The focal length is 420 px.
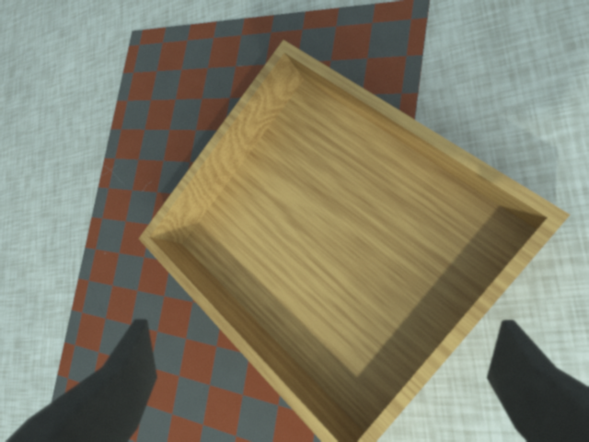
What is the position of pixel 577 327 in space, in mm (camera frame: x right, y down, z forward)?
(145, 54, 216)

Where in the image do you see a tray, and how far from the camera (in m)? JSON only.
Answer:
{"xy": [342, 243], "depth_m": 0.266}

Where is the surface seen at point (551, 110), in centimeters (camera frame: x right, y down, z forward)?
(14.5, -6.2, 23.9)

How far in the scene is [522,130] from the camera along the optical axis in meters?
0.243

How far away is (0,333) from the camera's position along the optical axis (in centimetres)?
37.7

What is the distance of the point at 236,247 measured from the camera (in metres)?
0.295

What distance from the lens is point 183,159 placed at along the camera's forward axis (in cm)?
33.0

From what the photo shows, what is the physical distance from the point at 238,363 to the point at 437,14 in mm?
264

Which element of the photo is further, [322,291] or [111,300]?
[111,300]

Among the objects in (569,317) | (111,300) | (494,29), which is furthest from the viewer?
(111,300)

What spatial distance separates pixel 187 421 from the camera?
289 millimetres

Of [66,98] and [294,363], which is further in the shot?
[66,98]

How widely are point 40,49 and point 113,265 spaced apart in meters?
0.254

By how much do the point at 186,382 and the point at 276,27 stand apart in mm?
267

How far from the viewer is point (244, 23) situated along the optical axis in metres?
0.331

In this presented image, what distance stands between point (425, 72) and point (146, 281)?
9.77 inches

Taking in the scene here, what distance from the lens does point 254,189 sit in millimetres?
298

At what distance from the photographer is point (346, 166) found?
274 mm
